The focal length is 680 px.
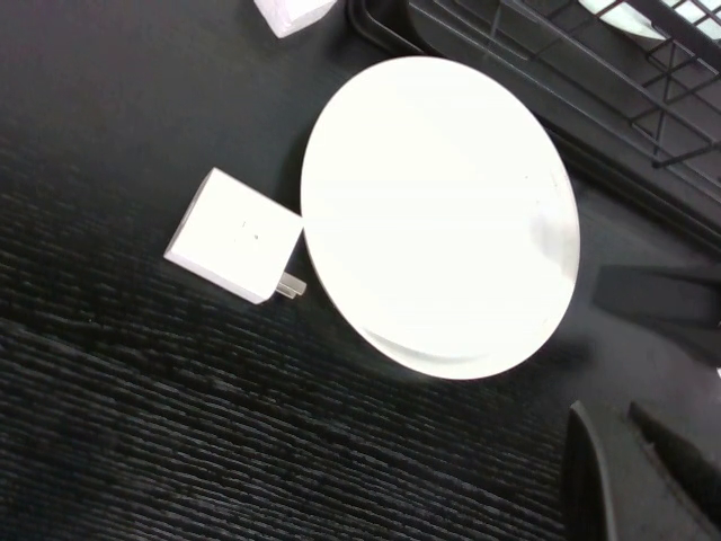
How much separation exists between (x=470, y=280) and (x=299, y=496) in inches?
13.69

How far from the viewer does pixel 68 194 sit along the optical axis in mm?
331

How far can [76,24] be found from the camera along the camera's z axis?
1.151 feet

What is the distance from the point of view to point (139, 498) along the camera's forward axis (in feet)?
1.039

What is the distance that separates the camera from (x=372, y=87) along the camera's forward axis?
0.401 metres

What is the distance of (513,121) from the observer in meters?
0.444

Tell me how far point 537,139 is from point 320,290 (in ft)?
0.603

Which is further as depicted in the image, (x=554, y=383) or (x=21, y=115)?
(x=554, y=383)

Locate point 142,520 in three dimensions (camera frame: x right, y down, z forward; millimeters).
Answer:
(-98, 111, 315)

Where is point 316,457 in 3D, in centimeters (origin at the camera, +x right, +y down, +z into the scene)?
(-0.5, 2.3, 9.0)

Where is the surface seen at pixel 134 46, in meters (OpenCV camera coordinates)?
(-0.117, -0.123, 0.362)

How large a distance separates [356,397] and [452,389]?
0.063 meters

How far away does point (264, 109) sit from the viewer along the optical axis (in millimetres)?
387

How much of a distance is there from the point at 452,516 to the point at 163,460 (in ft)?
0.537

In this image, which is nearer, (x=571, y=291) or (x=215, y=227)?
(x=215, y=227)

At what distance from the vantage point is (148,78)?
361 mm

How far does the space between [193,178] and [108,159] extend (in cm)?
4.2

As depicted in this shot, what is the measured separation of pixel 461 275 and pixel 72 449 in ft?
0.769

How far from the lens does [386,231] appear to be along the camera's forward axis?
0.401 meters

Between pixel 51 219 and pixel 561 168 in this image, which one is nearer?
pixel 51 219

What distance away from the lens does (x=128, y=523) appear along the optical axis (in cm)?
31.3
